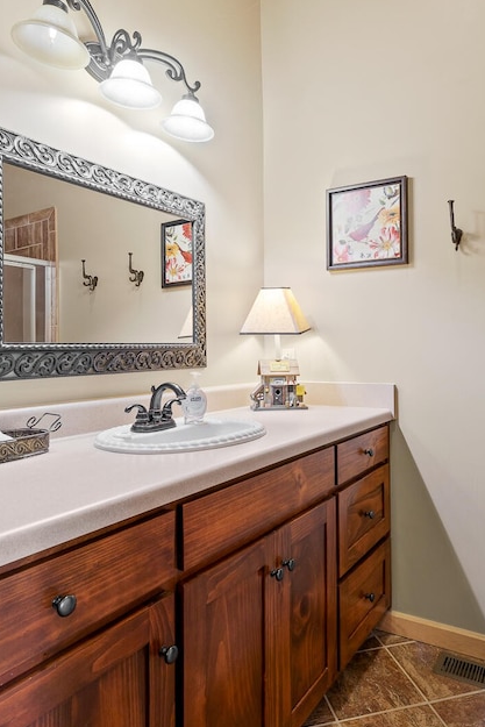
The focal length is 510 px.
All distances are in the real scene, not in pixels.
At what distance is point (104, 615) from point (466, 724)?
1.31m

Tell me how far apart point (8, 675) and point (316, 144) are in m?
2.08

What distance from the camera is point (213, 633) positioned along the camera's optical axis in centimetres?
102

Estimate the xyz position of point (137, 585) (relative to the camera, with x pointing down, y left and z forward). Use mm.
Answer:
(369, 170, 857)

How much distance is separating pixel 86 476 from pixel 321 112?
183cm

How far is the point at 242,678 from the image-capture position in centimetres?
110

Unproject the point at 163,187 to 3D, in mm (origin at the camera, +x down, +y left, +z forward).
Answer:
(-589, 258, 1779)

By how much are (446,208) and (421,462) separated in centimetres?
96

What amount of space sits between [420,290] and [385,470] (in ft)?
2.31

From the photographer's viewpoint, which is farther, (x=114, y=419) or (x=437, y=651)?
(x=437, y=651)

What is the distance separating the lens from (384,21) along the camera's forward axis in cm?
200

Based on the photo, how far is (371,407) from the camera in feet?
6.46

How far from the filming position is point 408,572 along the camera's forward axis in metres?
1.93

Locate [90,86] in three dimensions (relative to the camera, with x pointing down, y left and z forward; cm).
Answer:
(-79, 43, 153)

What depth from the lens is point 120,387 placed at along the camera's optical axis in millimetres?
1612

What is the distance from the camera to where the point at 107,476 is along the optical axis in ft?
3.18

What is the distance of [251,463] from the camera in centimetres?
112

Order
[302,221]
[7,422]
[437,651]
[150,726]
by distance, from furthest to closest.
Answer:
[302,221]
[437,651]
[7,422]
[150,726]

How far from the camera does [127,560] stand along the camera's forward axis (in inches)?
33.0

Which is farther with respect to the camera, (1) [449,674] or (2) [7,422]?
(1) [449,674]

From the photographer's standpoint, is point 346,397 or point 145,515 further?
point 346,397

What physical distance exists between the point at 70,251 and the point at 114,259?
0.16 m

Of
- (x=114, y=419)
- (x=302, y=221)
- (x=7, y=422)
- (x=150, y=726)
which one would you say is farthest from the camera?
(x=302, y=221)
